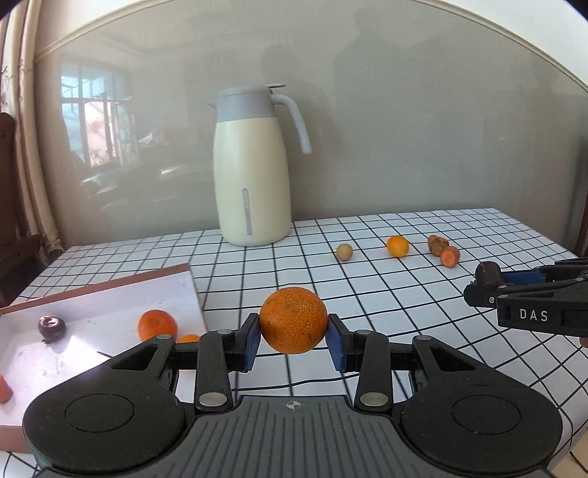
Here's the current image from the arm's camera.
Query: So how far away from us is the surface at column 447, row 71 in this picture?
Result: 0.472 meters
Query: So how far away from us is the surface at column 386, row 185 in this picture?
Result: 0.586 meters
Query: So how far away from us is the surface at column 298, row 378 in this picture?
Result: 0.224 meters
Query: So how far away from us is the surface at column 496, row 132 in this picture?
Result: 0.542 meters
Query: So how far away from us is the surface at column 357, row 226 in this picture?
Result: 0.529 meters
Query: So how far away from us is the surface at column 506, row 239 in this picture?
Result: 0.440 meters
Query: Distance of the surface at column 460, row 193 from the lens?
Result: 0.608 meters
